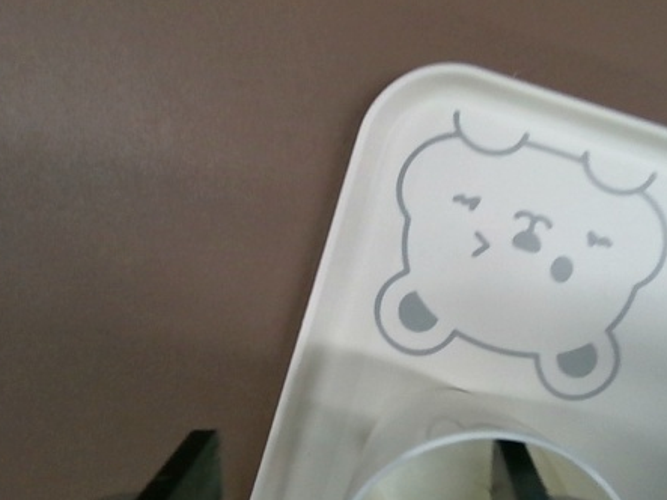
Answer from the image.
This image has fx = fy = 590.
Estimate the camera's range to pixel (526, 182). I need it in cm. It's 20 cm away.
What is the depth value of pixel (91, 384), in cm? About 22 cm.
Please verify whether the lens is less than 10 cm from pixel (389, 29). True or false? false
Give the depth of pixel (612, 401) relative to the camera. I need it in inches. It's 8 in away.
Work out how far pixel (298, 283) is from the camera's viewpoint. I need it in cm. The depth is 22 cm.
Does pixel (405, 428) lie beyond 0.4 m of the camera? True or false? false
